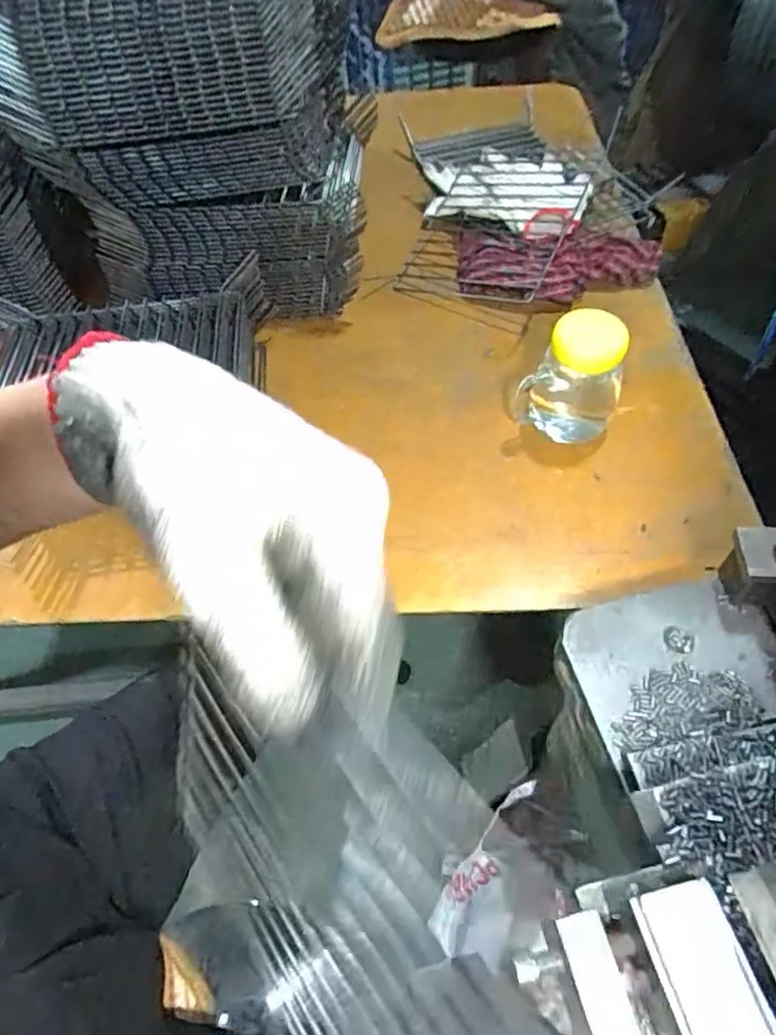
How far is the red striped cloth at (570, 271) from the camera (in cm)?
72.7
